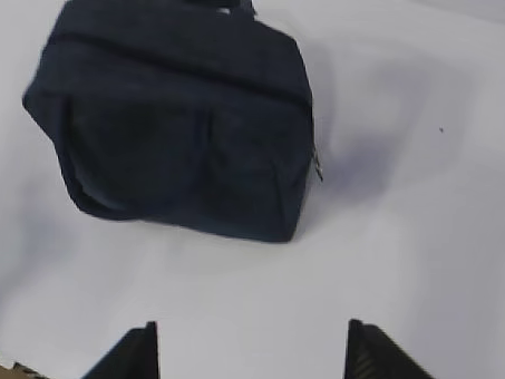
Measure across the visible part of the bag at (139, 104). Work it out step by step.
True span ≈ 21.9 cm
Edges: (28, 89), (312, 129)
Span in pixels = √((312 - 28)² + (129 - 89)²) = 287 px
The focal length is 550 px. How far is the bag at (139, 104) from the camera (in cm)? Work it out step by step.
Distance = focal length × true span / span in pixels = 550 × 21.9 / 287 = 42.0 cm
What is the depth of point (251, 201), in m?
0.481
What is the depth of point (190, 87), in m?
0.409
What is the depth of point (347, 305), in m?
0.516
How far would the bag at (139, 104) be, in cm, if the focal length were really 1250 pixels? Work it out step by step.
Distance = focal length × true span / span in pixels = 1250 × 21.9 / 287 = 95.4 cm
